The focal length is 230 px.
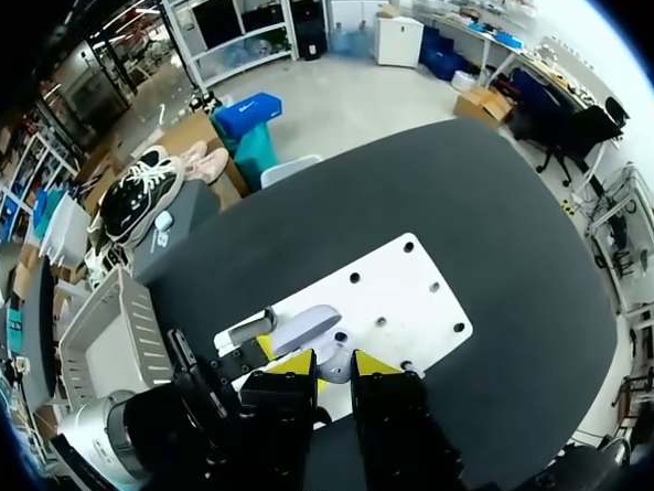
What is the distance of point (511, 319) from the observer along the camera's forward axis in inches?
9.40

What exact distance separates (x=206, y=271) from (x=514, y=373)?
472 mm

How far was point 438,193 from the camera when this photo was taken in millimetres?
327

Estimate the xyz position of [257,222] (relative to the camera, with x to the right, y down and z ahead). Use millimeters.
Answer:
(-103, -35, 336)

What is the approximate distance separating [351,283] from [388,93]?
2.07 m

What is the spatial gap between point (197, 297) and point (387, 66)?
2805mm

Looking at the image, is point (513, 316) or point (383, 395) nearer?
point (383, 395)

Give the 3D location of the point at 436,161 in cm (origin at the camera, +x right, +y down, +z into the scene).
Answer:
(18.7, -15.0, 35.5)

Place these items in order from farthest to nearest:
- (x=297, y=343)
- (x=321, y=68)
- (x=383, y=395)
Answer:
(x=321, y=68), (x=297, y=343), (x=383, y=395)

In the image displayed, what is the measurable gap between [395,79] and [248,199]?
2.29 m

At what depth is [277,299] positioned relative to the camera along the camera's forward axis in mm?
285

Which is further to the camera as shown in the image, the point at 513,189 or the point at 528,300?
the point at 513,189

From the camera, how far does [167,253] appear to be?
13.26 inches

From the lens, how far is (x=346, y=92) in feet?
5.72

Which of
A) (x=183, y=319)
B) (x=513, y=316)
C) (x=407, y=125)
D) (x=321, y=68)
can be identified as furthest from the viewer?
(x=321, y=68)

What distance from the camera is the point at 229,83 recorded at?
7.040 feet

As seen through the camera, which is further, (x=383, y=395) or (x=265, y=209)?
(x=265, y=209)

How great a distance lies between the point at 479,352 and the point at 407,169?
296mm

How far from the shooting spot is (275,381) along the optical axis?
0.262ft

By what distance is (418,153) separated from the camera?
0.36m

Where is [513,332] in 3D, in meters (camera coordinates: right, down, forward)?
(0.261, 0.116, 0.231)

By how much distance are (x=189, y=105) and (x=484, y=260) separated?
1.69 meters

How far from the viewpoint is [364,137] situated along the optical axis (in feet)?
4.78
